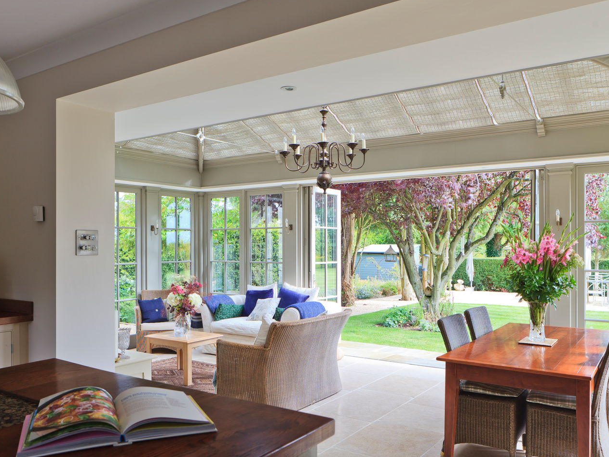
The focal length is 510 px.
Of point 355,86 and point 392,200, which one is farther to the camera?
point 392,200

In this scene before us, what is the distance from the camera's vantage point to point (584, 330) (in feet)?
13.1

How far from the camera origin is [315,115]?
18.9 feet

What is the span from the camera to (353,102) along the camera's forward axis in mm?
5404

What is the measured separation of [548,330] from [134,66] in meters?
3.56

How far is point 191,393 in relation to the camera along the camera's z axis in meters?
1.62

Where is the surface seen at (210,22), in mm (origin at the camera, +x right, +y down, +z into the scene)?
(-426, -931, 2284)

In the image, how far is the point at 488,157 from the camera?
5026 millimetres

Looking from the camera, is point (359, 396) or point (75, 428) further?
point (359, 396)

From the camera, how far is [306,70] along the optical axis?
2893mm

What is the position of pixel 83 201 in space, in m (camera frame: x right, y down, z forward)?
(-1.34, -0.16, 3.03)

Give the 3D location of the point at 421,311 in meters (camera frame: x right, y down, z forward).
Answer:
(2.10, 1.50, 9.14)

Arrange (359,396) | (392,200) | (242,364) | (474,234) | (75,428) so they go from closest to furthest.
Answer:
(75,428), (242,364), (359,396), (392,200), (474,234)

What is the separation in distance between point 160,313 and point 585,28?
5542mm

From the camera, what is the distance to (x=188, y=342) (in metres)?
4.83

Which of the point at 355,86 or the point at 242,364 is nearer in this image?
the point at 355,86

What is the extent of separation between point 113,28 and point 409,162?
3564mm

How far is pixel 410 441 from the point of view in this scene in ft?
11.7

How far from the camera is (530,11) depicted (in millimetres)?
1912

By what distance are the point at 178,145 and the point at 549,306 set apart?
16.1 ft

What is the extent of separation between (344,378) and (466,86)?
310 centimetres

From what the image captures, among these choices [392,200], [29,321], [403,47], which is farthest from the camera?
[392,200]

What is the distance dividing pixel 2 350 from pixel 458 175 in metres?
6.33
